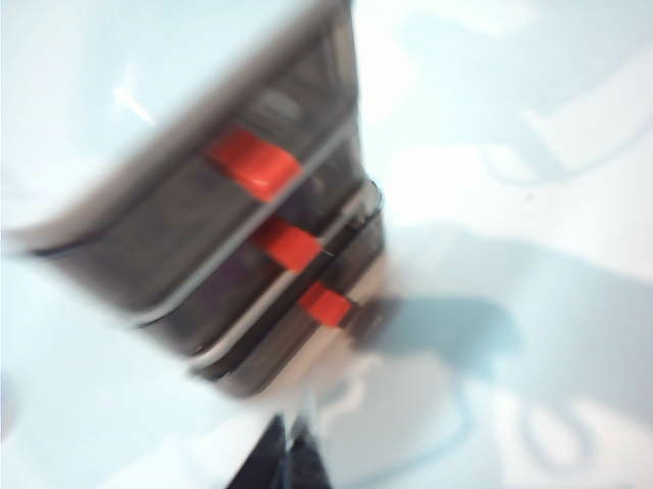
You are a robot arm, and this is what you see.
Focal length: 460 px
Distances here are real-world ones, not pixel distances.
- Checking: how far is the spot at pixel (352,53) from the spot at pixel (541,360)?
- 16.6 cm
- Which one is deeper in the image, the spot at pixel (349,337) or the spot at pixel (268,235)?
- The spot at pixel (349,337)
- Please compute the straight-line distance between the spot at pixel (37,235) and the spot at pixel (349,337).
- 16.7 cm
- Which is closest to the camera between the spot at pixel (352,53) and the spot at pixel (325,357)?
- The spot at pixel (352,53)
- What distance separates the spot at pixel (37,235) from the camera?
- 10.0 cm
